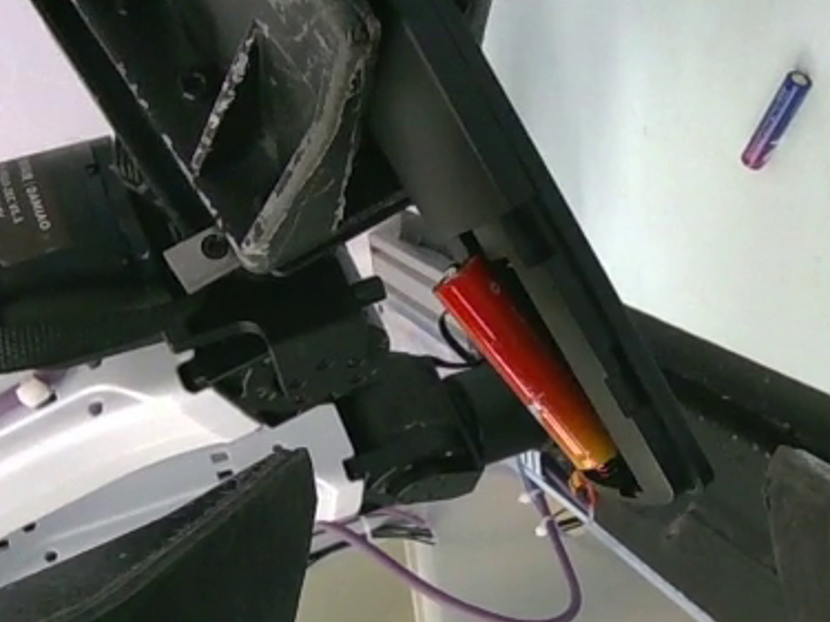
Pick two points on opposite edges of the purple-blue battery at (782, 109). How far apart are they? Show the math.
Physical size ≈ 4.3 cm
Edges: (749, 167), (803, 73)
Apparent size = √((803 - 749)² + (167 - 73)²) = 108 px
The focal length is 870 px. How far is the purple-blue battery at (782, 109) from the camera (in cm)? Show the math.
Depth = focal length · physical size / apparent size = 870 · 4.3 / 108 = 34.6 cm
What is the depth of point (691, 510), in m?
0.472
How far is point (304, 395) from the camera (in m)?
0.331
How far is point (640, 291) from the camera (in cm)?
46.7
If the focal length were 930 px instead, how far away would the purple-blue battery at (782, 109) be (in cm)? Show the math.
Depth = focal length · physical size / apparent size = 930 · 4.3 / 108 = 37.0 cm
